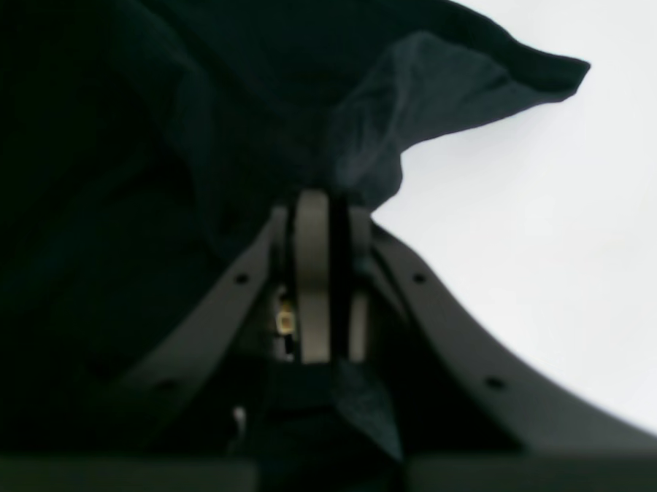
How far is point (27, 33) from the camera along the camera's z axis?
0.598 ft

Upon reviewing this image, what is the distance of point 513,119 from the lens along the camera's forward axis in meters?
0.217

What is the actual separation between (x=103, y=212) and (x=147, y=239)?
0.87 inches

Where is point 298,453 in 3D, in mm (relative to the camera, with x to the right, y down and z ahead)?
(-14, 93, 181)

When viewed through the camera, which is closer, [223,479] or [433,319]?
[223,479]

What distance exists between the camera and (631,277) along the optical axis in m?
0.213

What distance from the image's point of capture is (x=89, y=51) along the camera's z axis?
0.181 meters

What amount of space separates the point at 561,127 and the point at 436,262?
10.3 centimetres

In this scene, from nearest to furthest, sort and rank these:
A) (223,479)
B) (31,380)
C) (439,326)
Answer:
1. (223,479)
2. (439,326)
3. (31,380)

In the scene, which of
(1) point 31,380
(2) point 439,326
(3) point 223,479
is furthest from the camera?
(1) point 31,380

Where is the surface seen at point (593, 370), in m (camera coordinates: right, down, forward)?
(0.140, 0.066, 0.210)

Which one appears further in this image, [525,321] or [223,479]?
[525,321]

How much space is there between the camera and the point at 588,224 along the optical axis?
21.4 cm

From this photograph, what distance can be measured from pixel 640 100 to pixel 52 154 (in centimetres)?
30.3

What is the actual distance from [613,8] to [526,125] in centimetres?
8.7

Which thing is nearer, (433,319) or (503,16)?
(433,319)

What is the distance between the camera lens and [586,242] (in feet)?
0.701

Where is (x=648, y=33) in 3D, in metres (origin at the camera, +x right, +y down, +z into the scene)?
(0.181, -0.120, 0.221)

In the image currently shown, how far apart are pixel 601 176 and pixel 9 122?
297mm

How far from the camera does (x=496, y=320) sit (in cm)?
21.1

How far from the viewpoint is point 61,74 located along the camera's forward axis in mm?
182

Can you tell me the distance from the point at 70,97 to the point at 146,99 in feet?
0.120

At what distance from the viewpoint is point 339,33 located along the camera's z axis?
18.9 cm
